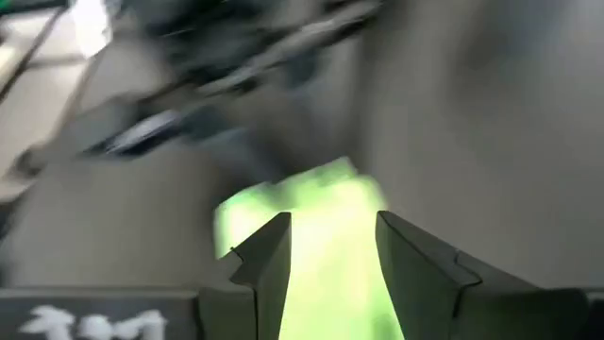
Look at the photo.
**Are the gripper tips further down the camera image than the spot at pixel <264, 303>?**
No.

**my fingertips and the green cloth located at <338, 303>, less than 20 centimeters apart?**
Yes.

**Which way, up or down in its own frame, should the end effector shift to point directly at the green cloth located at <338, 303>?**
Down.

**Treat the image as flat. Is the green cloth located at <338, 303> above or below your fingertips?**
Below.

